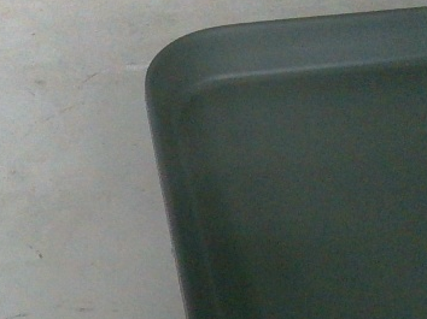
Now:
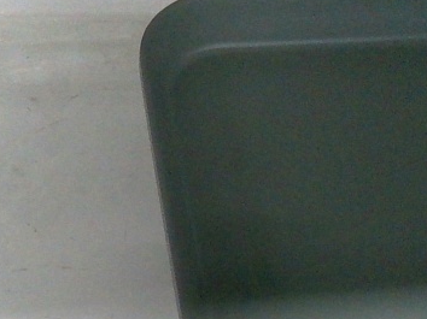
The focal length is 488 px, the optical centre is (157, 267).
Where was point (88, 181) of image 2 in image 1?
[116, 180]
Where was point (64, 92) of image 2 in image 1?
[80, 69]
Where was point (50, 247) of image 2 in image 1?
[62, 279]
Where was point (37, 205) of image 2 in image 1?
[44, 218]
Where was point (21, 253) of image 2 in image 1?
[19, 290]
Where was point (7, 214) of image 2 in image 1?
[1, 234]
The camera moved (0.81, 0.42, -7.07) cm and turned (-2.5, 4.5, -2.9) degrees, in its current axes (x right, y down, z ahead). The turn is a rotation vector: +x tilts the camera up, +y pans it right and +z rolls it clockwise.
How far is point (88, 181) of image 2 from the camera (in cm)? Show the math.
Match in image 1: (116, 180)
Lens distortion: small
Without the rotation = (116, 180) rotated by (2.5, -4.5, 2.9) degrees = (82, 154)
Shift in y = 154 - 181 = -27 px
Pixels from centre = 154 - 267 = -113 px
Depth = (focal length * move down - pixels from centre * move ahead) / shift = (488 * 0.42 - (-113) * (-7.07)) / (-27) = (204.96 - 798.91) / (-27) = -593.95 / (-27) = 22.0 cm
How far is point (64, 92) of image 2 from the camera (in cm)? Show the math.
Match in image 1: (80, 69)
Lens distortion: small
Without the rotation = (80, 69) rotated by (2.5, -4.5, 2.9) degrees = (49, 36)
Shift in y = 36 - 92 = -56 px
Pixels from centre = 36 - 267 = -231 px
Depth = (focal length * move down - pixels from centre * move ahead) / shift = (488 * 0.42 - (-231) * (-7.07)) / (-56) = (204.96 - 1633.17) / (-56) = -1428.21 / (-56) = 25.5 cm
